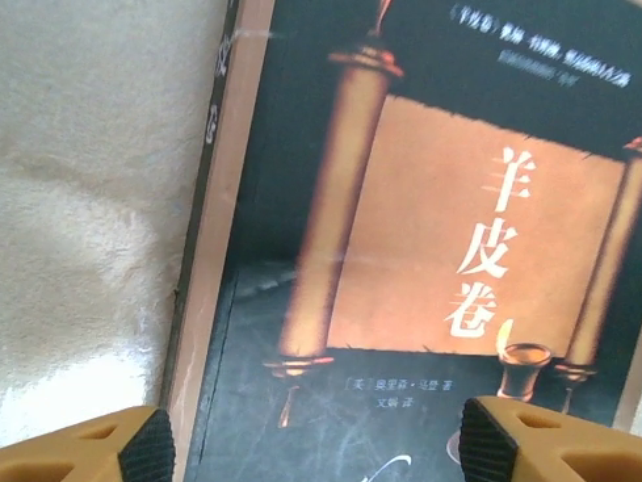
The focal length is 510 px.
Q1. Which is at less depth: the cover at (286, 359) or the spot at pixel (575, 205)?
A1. The cover at (286, 359)

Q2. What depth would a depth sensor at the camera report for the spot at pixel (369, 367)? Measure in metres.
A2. 0.123 metres

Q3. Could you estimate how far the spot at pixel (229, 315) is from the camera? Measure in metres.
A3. 0.105 metres

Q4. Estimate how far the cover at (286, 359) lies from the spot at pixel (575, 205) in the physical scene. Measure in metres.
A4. 0.088 metres

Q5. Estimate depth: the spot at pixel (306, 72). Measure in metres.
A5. 0.099 metres

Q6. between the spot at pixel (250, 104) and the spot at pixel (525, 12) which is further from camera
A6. The spot at pixel (525, 12)

